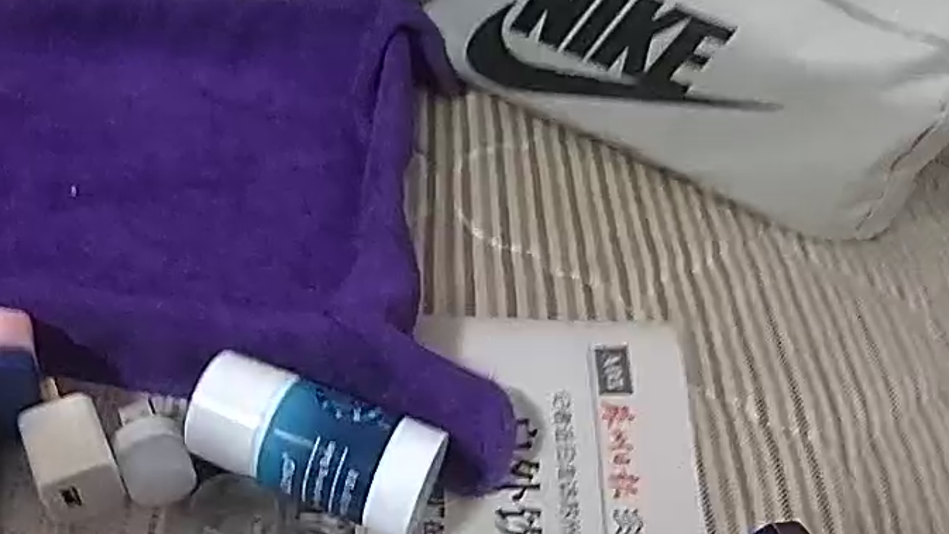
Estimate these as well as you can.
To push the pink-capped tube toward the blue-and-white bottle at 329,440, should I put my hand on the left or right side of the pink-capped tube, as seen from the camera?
Left.
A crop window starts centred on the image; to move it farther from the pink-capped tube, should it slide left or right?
Right.
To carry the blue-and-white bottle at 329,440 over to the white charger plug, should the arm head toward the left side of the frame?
Yes.
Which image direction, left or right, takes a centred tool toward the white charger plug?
Left.
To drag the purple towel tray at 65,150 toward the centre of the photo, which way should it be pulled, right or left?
Right.
